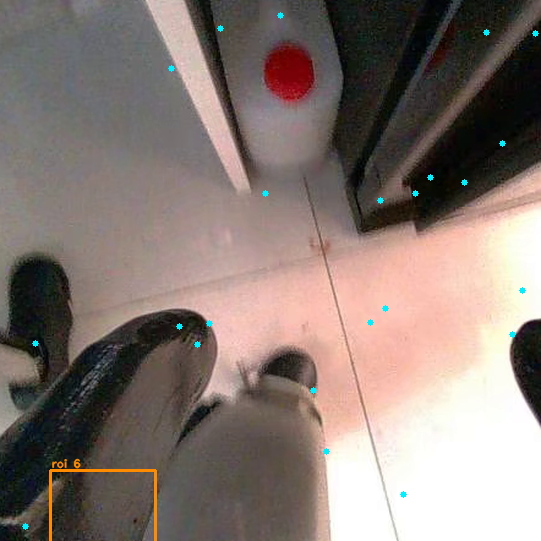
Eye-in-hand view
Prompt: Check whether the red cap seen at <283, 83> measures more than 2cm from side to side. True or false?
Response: true

